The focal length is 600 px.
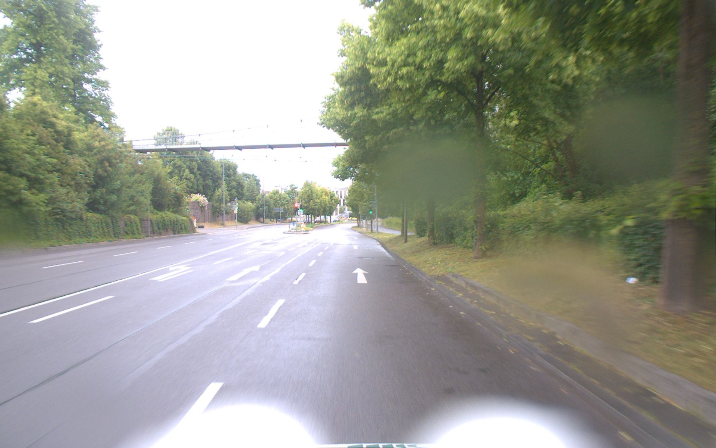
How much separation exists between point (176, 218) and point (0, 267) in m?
31.2

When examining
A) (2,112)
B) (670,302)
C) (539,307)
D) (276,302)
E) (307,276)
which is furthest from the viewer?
(2,112)

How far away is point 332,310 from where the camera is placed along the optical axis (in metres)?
10.5

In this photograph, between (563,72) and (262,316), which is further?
(563,72)

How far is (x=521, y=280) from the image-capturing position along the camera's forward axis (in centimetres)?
1167

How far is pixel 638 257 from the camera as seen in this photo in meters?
8.98

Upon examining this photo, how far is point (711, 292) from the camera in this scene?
738 cm

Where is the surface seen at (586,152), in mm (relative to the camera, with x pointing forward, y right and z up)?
(27130, 10043, 2907)

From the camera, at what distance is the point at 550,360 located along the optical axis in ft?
20.9

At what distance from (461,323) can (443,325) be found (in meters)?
0.35

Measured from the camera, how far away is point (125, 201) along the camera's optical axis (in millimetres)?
35064

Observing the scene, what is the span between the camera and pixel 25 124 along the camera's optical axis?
28.7m

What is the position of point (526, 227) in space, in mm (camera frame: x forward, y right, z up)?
(14328, 3875, -171)

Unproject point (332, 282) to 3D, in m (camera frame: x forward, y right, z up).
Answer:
(15.55, -0.82, -1.53)

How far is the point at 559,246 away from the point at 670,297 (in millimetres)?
5668

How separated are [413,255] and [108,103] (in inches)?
1372

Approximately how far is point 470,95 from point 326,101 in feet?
30.8

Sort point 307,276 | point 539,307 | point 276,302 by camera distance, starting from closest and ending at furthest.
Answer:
1. point 539,307
2. point 276,302
3. point 307,276

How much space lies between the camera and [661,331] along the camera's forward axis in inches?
250

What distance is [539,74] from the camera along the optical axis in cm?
1413

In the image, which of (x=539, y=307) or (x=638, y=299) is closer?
(x=638, y=299)

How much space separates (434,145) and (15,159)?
16.6m
